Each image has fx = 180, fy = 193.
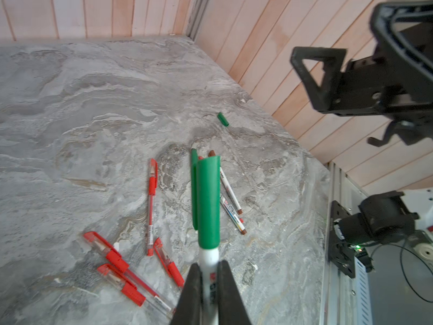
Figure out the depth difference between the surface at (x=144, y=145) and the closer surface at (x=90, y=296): roughly 13.9 centimetres
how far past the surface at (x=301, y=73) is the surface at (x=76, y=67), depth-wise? roughly 15.0 centimetres
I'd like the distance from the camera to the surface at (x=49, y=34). roughly 37.0 centimetres
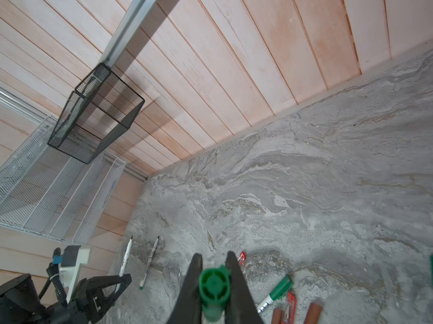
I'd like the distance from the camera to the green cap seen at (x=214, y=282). roughly 7.1 centimetres
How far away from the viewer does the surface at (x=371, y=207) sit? roughly 26.8 centimetres
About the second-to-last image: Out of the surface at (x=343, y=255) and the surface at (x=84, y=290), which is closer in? the surface at (x=84, y=290)
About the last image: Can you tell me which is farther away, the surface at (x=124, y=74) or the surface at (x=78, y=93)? the surface at (x=124, y=74)
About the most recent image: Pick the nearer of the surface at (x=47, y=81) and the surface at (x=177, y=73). the surface at (x=177, y=73)
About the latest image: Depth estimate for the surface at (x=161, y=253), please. roughly 54.7 centimetres
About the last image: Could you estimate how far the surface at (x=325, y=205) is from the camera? roughly 31.1 centimetres
